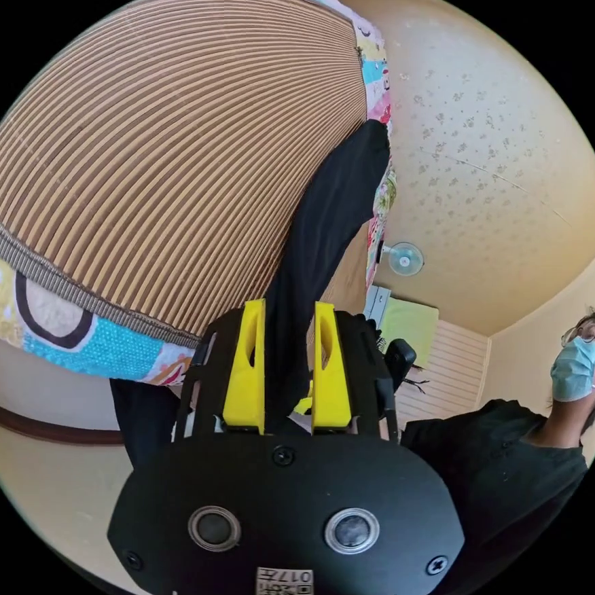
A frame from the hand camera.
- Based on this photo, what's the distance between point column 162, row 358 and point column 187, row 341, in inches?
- Around 1.6 in.
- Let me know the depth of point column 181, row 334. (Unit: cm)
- 21.7 cm from the camera.
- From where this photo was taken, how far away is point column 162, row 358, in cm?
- The depth is 19.8 cm.
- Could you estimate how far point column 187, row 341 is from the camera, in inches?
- 9.0 in.
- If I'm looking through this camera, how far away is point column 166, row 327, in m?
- The depth is 0.195 m.
